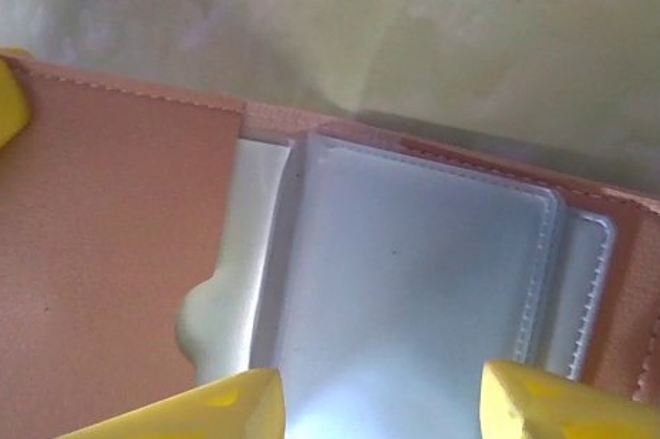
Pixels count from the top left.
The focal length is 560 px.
From the wrist cam's point of view, where is the wallet relative to the gripper's aim, horizontally and vertically, in meters? Answer: Move 0.039 meters to the left and 0.004 meters up.
gripper pushed 0.1 meters where it points... still short of the wallet? Yes or no? Answer: no
